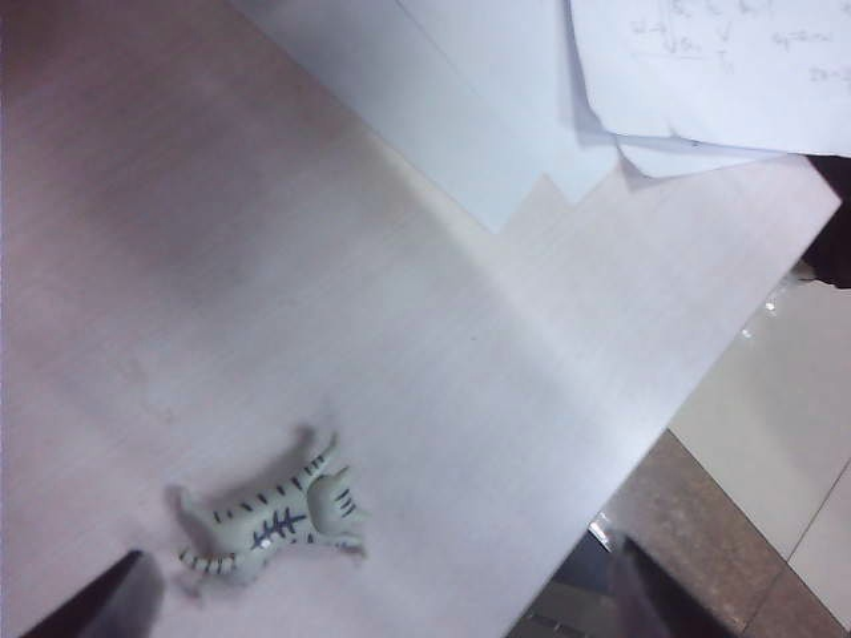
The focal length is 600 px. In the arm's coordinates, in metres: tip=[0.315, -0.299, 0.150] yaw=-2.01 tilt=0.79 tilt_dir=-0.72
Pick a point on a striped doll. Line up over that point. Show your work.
Striped doll: pixel (273, 519)
Where the gripper would land: (316, 515)
Error right in the image: about -0.013 m
Error up in the image: about -0.001 m
Image right, in the arm's axes = (cos(yaw), sin(yaw)) = (cos(-2.01), sin(-2.01)) = (-0.425, -0.905)
Image up, in the arm's axes = (-sin(yaw), cos(yaw)) = (0.905, -0.425)
Move = error right * image right + error up * image up = -0.013 * (-0.425, -0.905) + (-0.001) * (0.905, -0.425) = (0.005, 0.012) m
Target = tip + move = (0.315, -0.299) + (0.005, 0.012) = (0.320, -0.287) m
Distance to move = sqrt(0.005^2 + 0.012^2) = 0.013 m
Lined up to begin with (within 0.02 m)? 0.013 < 0.02, so yes
